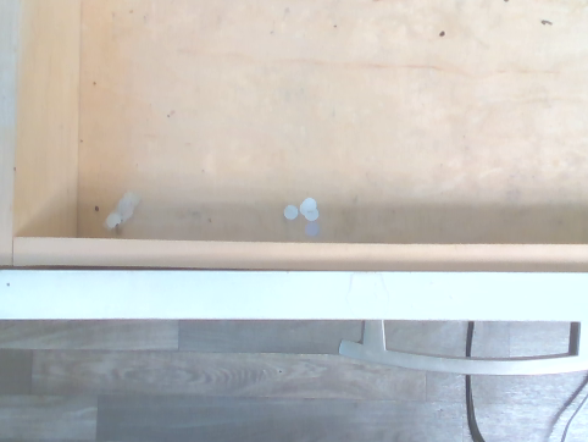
In this image, is the point at (336, 108) over 20 cm away from the camera?
=> yes
I'd like to know the distance between the point at (488, 6) and the point at (522, 131). Measure in cm. A rough figure will do. Reply in plain English.
=> Roughly 7 cm in a straight line.
Let me know whether the point at (337, 181) is farther from the camera than 20 cm.
=> yes
Distance from the point at (336, 108) to the point at (134, 115), in cm? A rough figure will do. Reply in plain English.
=> I get 10 cm.
What's the spatial distance between the point at (340, 7) and the point at (337, 181), in cm? A rough figure will do. Reply in plain English.
=> I get 9 cm.
How far away from the viewer does the point at (522, 131) sit, in cm? A rough figure will do. Reply in plain English.
=> Close to 39 cm.
How far is the point at (236, 197) from me, looking through this camera, in cm? A rough figure will do. Reply in plain English.
=> Around 38 cm.
